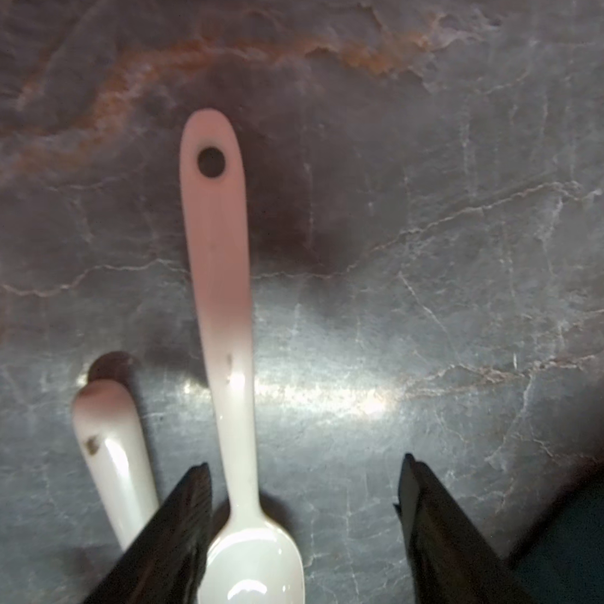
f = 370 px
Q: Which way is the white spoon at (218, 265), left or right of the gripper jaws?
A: Left.
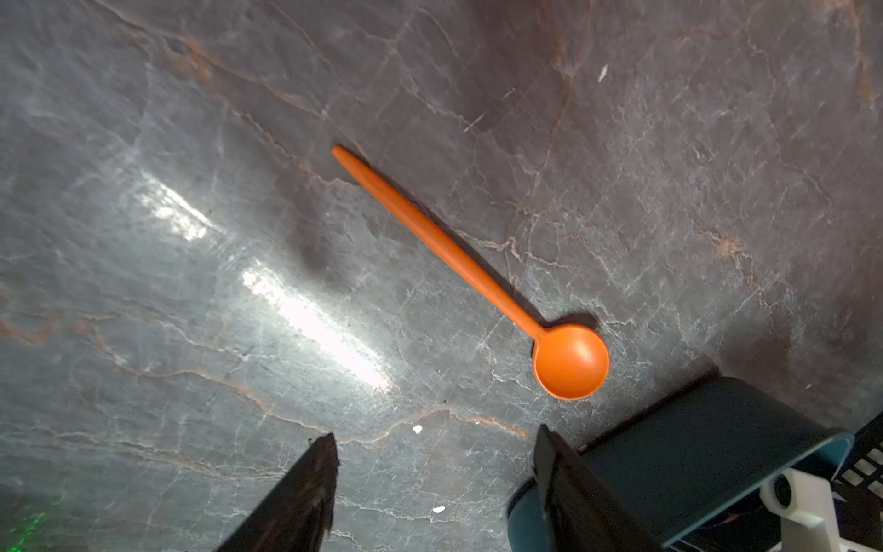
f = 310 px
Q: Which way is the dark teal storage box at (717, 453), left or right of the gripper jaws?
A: Right.
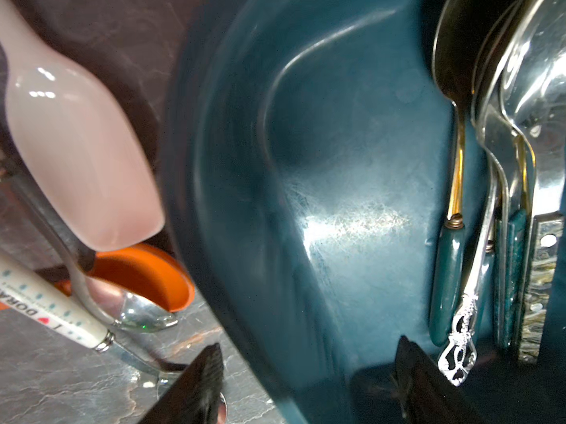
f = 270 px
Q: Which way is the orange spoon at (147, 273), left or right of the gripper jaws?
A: Left.
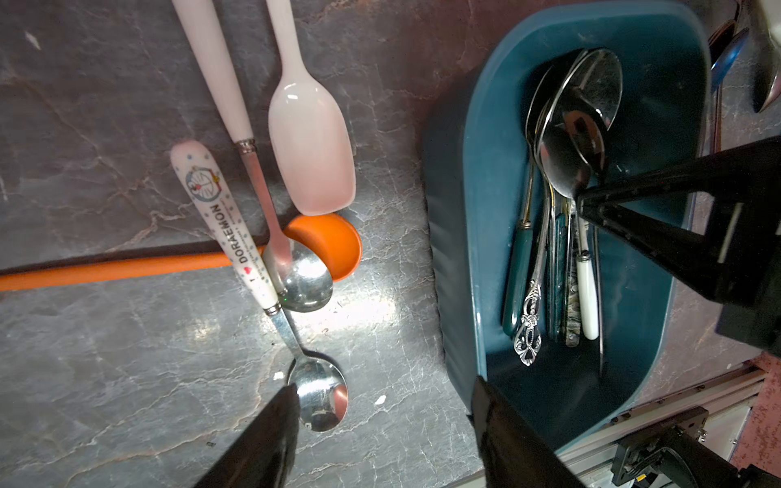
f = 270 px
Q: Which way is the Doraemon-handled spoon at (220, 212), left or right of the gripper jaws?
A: Left.
